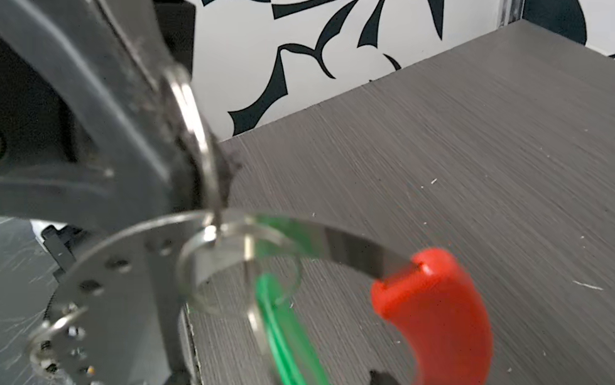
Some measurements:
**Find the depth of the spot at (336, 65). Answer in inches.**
I'd estimate 30.4 in.

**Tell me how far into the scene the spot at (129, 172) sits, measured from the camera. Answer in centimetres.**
It's roughly 6.5 cm from the lens.

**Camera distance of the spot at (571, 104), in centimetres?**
61.9 cm or so.

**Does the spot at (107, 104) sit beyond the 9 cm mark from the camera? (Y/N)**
N

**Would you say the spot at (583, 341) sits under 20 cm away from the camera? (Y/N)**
N

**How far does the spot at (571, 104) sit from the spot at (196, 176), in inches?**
It's about 27.2 in.

